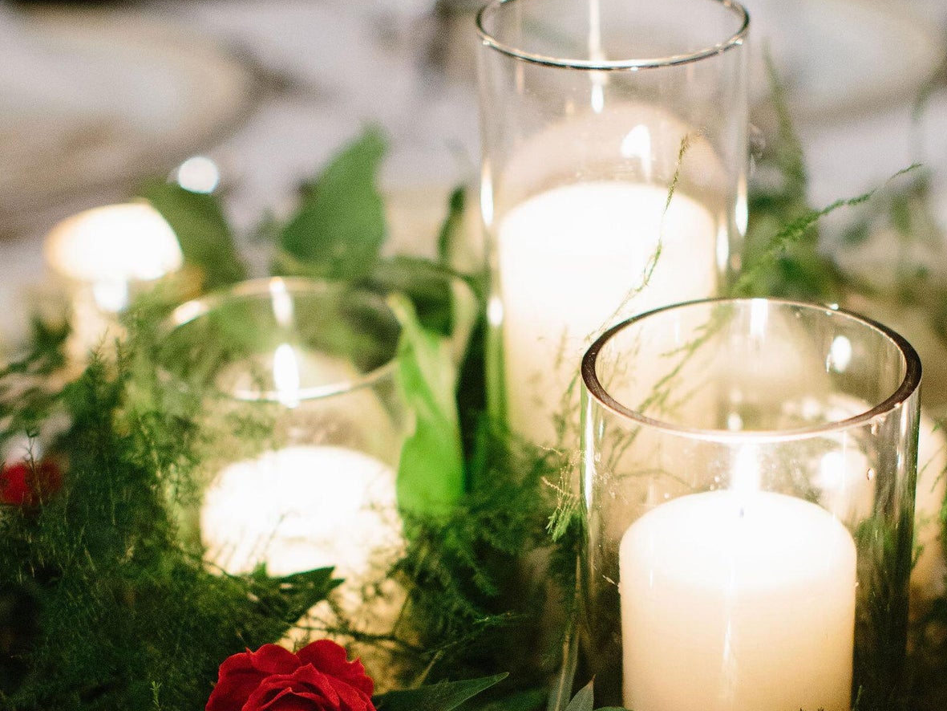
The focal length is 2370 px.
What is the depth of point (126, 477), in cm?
76.9
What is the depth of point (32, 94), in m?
1.232
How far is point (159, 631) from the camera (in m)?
0.731
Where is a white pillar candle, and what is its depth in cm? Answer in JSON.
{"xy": [730, 625], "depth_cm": 70.0}
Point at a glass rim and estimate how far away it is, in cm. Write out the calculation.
Location: (754, 436)
Edges: (581, 374), (920, 374)
Size in the image = 920 - 581 = 339 px
Physical size ≈ 9.8 cm
Distance from the camera = focal length × physical size / size in the image = 2370 × 9.8 / 339 = 68.5 cm
